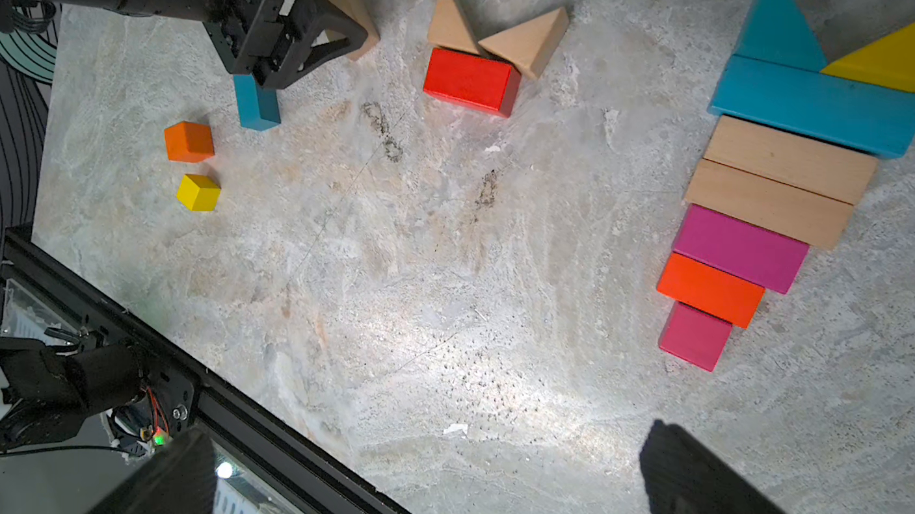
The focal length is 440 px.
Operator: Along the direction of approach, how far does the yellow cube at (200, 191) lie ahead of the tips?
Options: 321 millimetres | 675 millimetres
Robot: 321 millimetres
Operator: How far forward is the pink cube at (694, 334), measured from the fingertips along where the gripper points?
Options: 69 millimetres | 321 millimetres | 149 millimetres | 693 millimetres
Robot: 149 millimetres
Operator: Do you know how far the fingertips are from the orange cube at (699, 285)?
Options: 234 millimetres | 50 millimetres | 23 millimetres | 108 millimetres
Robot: 234 millimetres
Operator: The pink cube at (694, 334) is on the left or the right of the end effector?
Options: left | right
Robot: right
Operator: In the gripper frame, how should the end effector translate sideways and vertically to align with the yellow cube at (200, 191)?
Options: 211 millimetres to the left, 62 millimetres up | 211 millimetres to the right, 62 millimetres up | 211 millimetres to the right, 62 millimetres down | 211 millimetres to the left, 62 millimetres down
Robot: 211 millimetres to the left, 62 millimetres down
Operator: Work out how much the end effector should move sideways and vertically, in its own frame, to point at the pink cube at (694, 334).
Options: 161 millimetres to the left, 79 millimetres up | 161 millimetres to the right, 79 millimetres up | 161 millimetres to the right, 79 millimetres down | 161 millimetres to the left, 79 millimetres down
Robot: 161 millimetres to the right, 79 millimetres down
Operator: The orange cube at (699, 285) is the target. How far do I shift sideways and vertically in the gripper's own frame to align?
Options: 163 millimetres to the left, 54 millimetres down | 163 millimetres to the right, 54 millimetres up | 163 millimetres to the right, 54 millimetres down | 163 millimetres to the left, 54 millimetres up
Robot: 163 millimetres to the right, 54 millimetres down
